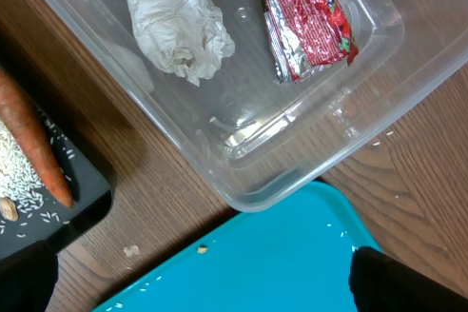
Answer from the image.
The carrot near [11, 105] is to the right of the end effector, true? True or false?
false
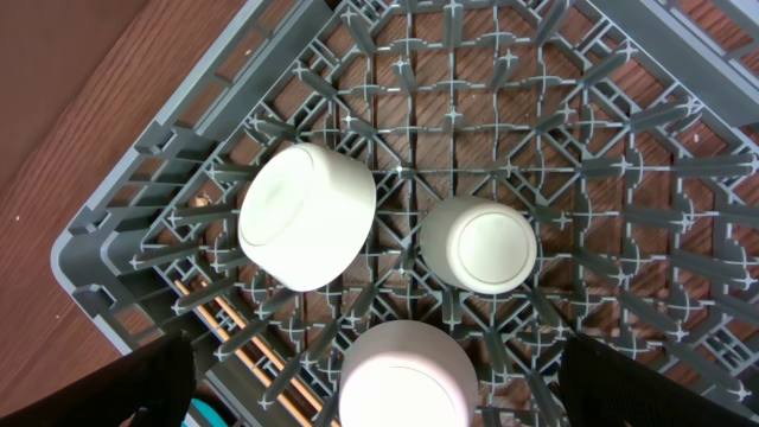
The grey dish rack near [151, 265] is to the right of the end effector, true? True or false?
false
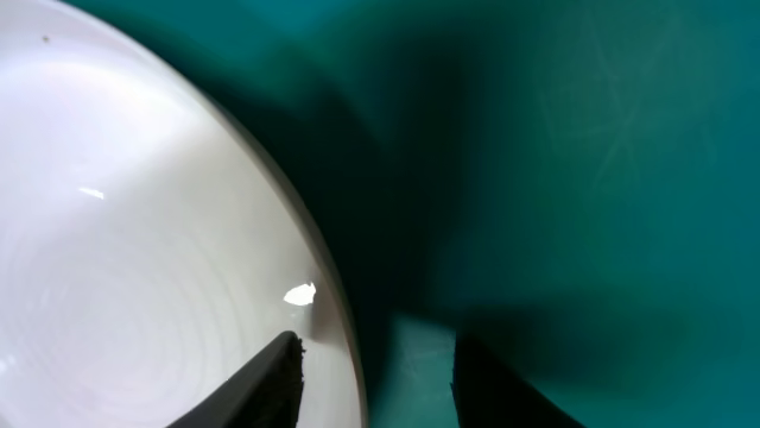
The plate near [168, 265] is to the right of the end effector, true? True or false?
false
